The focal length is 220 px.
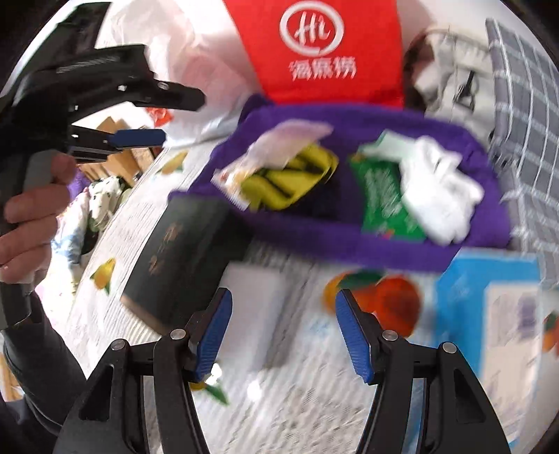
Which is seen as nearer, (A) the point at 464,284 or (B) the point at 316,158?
(A) the point at 464,284

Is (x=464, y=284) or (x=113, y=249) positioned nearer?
(x=464, y=284)

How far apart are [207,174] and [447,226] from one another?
26.3 cm

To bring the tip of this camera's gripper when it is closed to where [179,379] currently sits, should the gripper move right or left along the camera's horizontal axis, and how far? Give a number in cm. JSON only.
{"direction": "left", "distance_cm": 3.3}

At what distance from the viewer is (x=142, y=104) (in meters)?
0.092

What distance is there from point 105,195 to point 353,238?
113.4cm

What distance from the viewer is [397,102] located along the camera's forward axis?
22.8 centimetres

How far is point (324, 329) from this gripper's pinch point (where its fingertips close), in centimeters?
5.5

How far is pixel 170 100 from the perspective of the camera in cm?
10.4

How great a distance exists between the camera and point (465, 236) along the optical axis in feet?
0.451

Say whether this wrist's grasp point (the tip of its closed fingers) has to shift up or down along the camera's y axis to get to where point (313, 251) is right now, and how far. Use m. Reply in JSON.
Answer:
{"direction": "up", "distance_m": 0.025}

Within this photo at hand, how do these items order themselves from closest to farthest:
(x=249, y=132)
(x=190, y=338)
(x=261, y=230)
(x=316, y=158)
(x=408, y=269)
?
1. (x=190, y=338)
2. (x=408, y=269)
3. (x=261, y=230)
4. (x=316, y=158)
5. (x=249, y=132)

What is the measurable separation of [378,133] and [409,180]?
0.398 feet

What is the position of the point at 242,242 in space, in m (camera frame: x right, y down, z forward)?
(-0.038, 0.004, 0.196)

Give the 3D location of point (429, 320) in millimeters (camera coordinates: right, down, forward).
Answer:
(117, 66, 135)

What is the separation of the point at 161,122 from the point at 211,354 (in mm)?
389

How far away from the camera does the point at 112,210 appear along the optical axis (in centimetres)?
80.6

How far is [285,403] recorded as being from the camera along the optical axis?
0.435 ft

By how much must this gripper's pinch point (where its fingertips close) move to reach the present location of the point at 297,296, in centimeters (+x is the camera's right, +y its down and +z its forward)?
(1.0, 1.3, 4.9)

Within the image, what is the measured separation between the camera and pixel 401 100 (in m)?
0.225

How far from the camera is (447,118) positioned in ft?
0.650

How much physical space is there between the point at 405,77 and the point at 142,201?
1.561 ft

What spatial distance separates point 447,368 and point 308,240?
0.134 m

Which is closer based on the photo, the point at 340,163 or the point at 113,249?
the point at 340,163

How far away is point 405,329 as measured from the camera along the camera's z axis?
138 mm

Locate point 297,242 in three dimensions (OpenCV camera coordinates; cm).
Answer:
(1.1, 0.4, 17.7)

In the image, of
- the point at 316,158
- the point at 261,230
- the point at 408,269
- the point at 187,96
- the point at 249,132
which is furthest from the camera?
the point at 249,132
